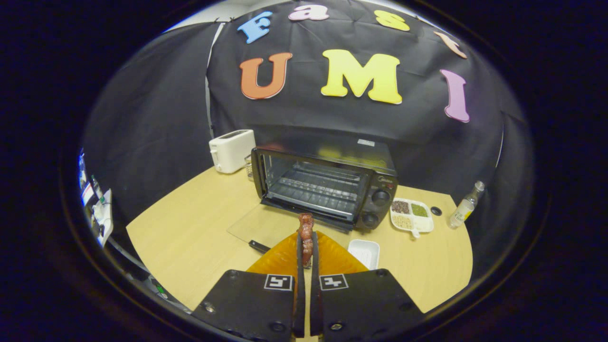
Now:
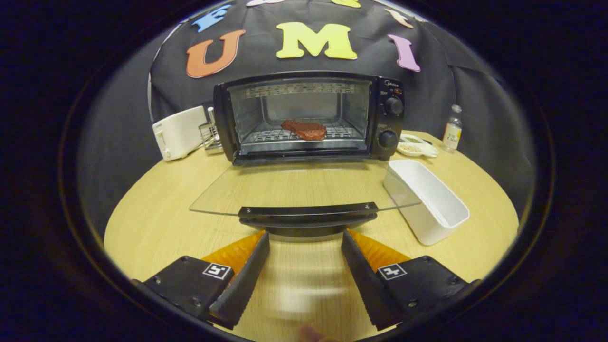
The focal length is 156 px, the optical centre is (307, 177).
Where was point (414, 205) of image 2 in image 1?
hidden
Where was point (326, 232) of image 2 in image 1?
hidden
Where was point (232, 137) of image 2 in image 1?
[262, 185]
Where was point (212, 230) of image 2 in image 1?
[234, 241]
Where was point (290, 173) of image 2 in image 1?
[294, 220]
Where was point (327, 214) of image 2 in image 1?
hidden
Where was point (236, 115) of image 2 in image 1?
[268, 172]
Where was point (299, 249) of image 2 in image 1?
hidden
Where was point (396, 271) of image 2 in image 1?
on the gripper
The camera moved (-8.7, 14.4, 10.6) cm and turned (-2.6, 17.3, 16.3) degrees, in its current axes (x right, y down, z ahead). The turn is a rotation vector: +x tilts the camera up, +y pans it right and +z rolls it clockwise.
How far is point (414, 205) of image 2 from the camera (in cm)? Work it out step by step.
In image 1: hidden, so can't triangulate
Depth by eye ≈ 16.1 cm
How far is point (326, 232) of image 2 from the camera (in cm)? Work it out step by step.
In image 1: hidden, so can't triangulate
Depth by eye ≈ 13.8 cm
